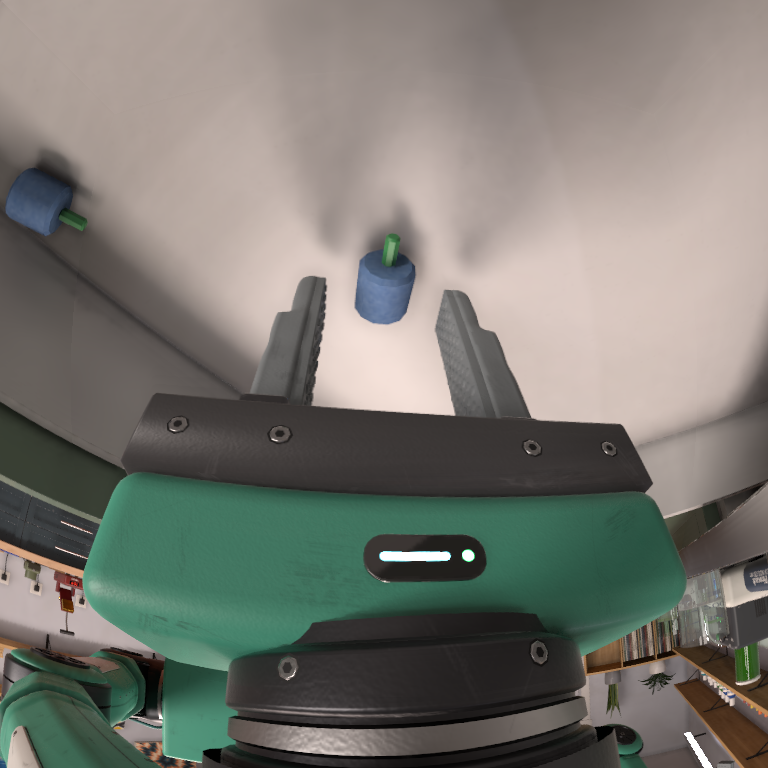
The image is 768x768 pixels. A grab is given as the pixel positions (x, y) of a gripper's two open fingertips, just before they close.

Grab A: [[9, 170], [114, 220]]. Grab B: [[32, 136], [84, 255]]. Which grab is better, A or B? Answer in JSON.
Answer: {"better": "A", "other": "blocked"}

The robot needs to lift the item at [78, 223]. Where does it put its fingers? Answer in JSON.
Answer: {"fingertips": [[7, 167], [112, 234]]}

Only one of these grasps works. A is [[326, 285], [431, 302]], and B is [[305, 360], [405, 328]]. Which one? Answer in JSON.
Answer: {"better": "A", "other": "misses"}

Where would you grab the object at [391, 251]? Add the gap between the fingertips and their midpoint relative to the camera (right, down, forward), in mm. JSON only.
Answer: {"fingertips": [[332, 257], [438, 270]], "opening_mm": 46, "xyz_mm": [1, -51, 164]}

